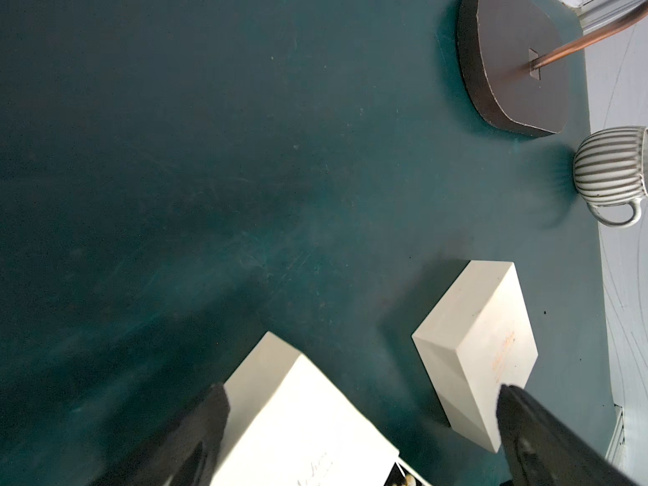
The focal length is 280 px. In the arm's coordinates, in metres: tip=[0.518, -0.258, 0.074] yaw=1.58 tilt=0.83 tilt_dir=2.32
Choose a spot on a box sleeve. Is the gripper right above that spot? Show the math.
Box sleeve: at (297, 417)
Where the gripper would land: (331, 383)
Error right in the picture ≈ -0.014 m
Error up in the picture ≈ -0.008 m
Picture right, in the arm's axes = (cos(yaw), sin(yaw)) = (cos(1.58), sin(1.58)) = (-0.009, 1.000)
Picture up, in the arm's axes = (-sin(yaw), cos(yaw)) = (-1.000, -0.009)
Move = error right × picture right + error up × picture up = -0.014 × (-0.009, 1.000) + (-0.008) × (-1.000, -0.009) = (0.008, -0.014) m
New position = tip + move = (0.518, -0.258) + (0.008, -0.014) = (0.526, -0.272) m
Length of the move = √(0.008² + (-0.014)²) = 0.016 m
Lined up (within 0.02 m)? 0.016 < 0.02, so yes
